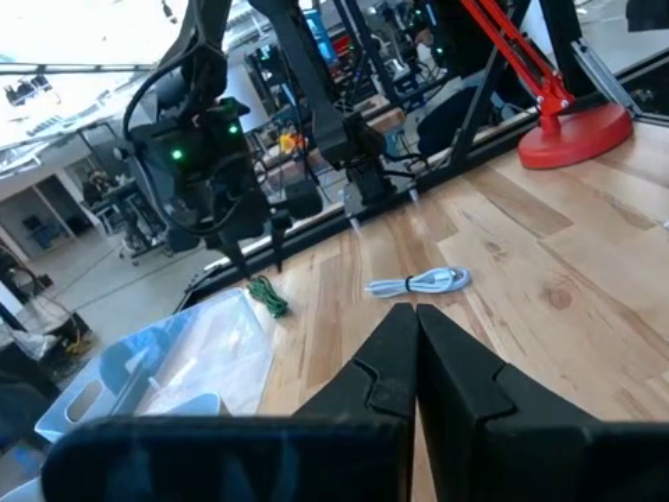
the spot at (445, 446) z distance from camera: 7.5 cm
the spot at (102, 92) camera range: 500.6 cm
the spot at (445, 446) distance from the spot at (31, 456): 348.8 cm
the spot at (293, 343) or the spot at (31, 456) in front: The spot at (293, 343)
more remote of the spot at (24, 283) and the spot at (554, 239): The spot at (24, 283)
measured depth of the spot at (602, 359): 28.3 cm
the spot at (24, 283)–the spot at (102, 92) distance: 209.9 cm
